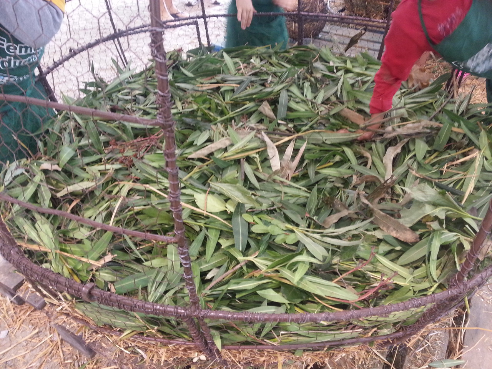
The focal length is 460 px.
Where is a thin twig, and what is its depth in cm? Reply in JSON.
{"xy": [228, 272], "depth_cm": 123.0}
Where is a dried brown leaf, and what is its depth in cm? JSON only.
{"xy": [216, 145], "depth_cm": 140.1}
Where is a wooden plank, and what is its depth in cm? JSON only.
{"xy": [75, 341], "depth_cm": 147.6}
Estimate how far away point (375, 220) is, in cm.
126.0
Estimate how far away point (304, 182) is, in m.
1.38
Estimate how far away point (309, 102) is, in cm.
156.1
